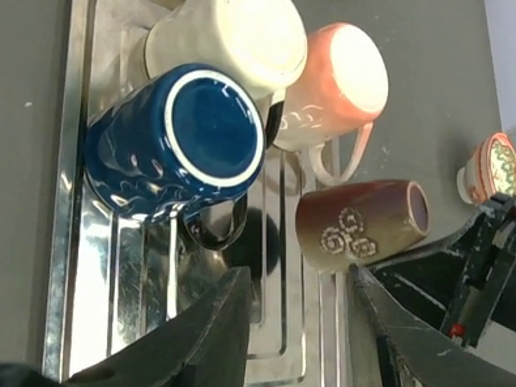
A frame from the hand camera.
Looking down the gripper's axis, the fingertips are behind the blue mug seen at (175, 151) by 4.7 inches.
Aligning the TCP with the blue mug seen at (175, 151) requires a shift to the left.
